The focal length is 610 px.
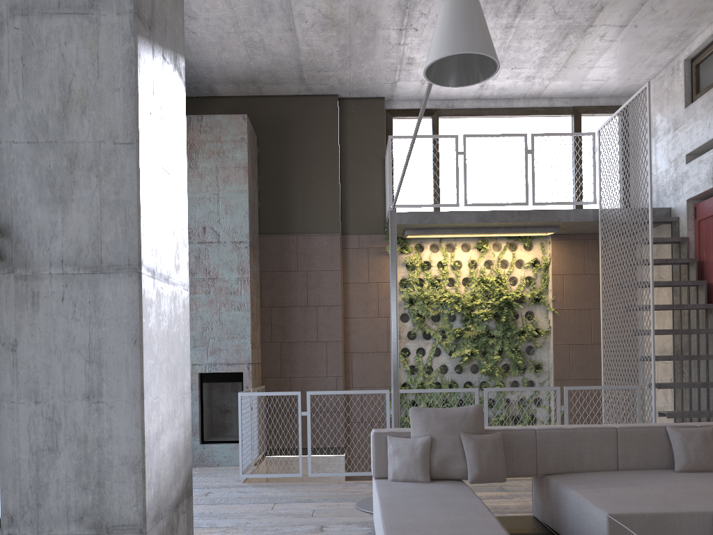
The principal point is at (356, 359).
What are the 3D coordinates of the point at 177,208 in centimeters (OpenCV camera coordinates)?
(-61, -51, 208)

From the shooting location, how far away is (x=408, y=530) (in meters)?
3.25

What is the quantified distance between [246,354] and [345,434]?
1.94m

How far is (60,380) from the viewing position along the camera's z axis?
67.1 inches

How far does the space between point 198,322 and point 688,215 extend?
248 inches

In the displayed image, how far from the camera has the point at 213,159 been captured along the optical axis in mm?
7857

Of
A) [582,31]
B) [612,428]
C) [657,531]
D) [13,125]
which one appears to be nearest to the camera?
[13,125]

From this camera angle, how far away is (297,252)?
866cm

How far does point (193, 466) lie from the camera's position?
785cm

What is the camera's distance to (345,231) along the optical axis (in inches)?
346

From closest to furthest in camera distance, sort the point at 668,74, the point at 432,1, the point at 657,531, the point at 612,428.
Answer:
the point at 657,531 < the point at 612,428 < the point at 432,1 < the point at 668,74

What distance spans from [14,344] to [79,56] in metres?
0.82

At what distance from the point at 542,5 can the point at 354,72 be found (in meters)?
2.50

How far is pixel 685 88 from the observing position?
24.9 feet

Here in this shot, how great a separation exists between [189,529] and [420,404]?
273 inches

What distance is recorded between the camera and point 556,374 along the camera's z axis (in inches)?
345

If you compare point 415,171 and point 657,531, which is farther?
point 415,171

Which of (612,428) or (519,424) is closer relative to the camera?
(612,428)

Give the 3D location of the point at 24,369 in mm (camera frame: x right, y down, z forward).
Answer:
(-928, 28, 1704)

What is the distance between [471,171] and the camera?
8958 millimetres

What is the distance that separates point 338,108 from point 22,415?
26.5ft

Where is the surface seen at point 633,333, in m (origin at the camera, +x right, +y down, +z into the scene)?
(3.18, -0.30, 7.00)
